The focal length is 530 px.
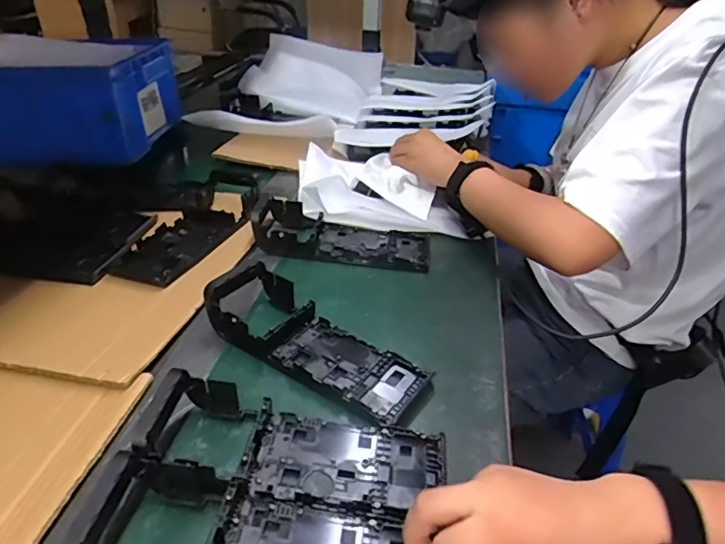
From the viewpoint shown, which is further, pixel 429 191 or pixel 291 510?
pixel 429 191

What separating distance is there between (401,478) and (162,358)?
241 millimetres

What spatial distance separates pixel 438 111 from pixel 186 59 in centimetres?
94.6

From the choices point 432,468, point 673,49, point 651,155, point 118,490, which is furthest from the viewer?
point 673,49

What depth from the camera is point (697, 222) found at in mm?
671

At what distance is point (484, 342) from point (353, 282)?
162 millimetres

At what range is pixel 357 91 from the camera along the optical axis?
1.170 metres

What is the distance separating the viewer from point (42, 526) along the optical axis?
33.8cm

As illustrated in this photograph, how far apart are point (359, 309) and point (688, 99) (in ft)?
1.370

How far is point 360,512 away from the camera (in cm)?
36.0

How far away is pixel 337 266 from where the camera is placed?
63.2 cm

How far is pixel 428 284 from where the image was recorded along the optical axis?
2.072ft

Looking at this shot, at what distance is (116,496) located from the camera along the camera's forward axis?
1.052 feet

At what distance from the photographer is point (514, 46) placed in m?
0.745

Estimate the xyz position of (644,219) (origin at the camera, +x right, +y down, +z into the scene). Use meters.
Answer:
(0.299, -0.056, 0.563)

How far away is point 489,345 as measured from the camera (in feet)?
1.770

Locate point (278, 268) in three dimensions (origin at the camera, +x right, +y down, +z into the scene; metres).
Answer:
(-0.100, -0.004, 0.633)

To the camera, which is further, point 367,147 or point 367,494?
point 367,147

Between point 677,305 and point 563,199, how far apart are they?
339 mm

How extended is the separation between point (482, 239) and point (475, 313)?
0.500 feet

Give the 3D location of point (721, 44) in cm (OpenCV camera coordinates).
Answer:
(38.7, -24.5, 57.3)

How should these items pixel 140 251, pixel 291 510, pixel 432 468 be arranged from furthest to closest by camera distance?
pixel 140 251 > pixel 432 468 > pixel 291 510

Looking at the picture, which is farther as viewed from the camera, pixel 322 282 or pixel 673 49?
pixel 673 49
